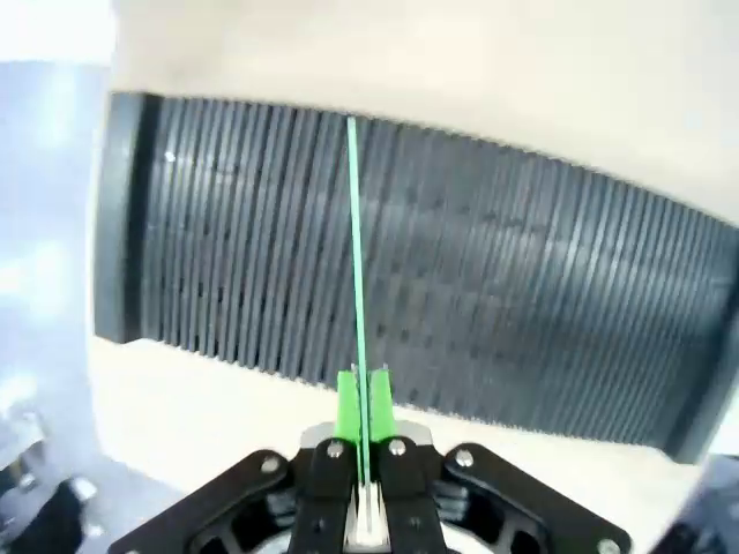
**how far the spot at pixel (710, 154) from the spot at pixel (58, 330)
(in cm)**
165.0 centimetres

**Estimate the distance that separates the spot at pixel (426, 42) and the spot at pixel (639, 81). (in cm)**
15.0 centimetres

**Is the spot at pixel (58, 330) in excess of 60 centimetres from the lens? Write 1 for yes and 0 for no.**
1

**Depth to the spot at pixel (648, 192), please. (in cm)**
22.0 centimetres

**So how far away from us is the spot at pixel (639, 81) in this picture (cm)?**
22.0 centimetres

**Give me the range from the camera to the spot at pixel (252, 279). (in cm)**
26.3 centimetres

**How distant is the spot at pixel (252, 279) from the spot at pixel (648, 192) (cm)?**
26.2 centimetres

**Is the gap between the camera and the spot at pixel (297, 79) smaller than 10 centimetres? Write 1 for yes and 0 for no.**
0

